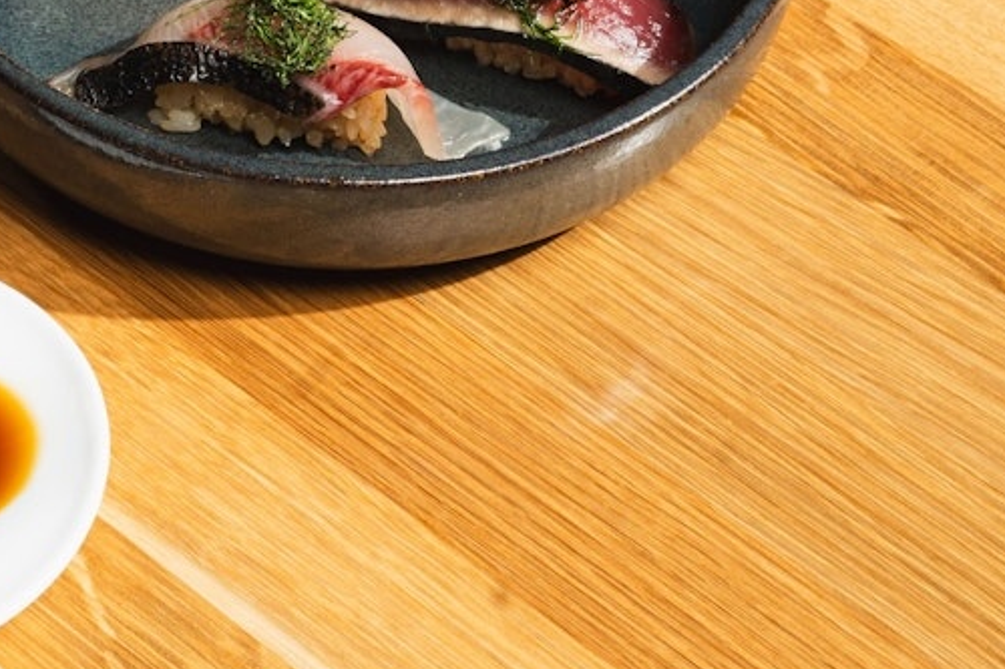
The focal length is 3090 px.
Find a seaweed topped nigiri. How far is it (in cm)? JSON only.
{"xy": [278, 75], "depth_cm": 56.3}
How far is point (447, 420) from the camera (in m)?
0.546
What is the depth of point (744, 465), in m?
0.543
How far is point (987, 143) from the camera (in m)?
0.594
